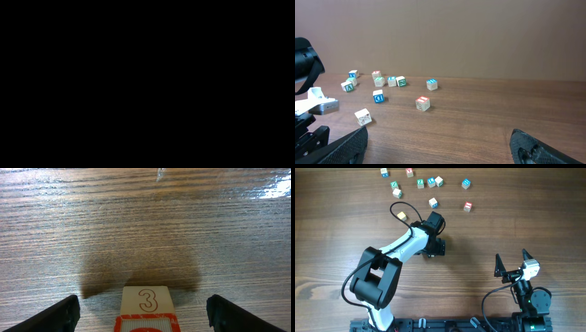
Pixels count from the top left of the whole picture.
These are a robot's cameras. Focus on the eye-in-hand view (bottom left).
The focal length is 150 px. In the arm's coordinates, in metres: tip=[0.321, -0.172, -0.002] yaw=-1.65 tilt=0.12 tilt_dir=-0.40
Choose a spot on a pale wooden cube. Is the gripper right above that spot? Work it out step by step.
Pale wooden cube: at (146, 304)
Where the gripper would land: (143, 293)
Gap right in the picture ≈ 0.001 m
Gap up in the picture ≈ 0.007 m, after correcting for the viewing angle (in raw pixels, the point is below the landing spot)
Picture right, in the arm's axes = (cos(yaw), sin(yaw)) = (cos(-1.65), sin(-1.65)) = (-0.079, -0.997)
Picture up, in the arm's axes = (-sin(yaw), cos(yaw)) = (0.997, -0.079)
Move = gap right * picture right + gap up * picture up = 0.001 * (-0.079, -0.997) + 0.007 * (0.997, -0.079) = (0.007, -0.002) m
New position = tip + move = (0.321, -0.172) + (0.007, -0.002) = (0.328, -0.174) m
Distance to move = sqrt(0.007^2 + (-0.002)^2) = 0.007 m
Lined up (within 0.02 m)? 0.007 < 0.02, so yes
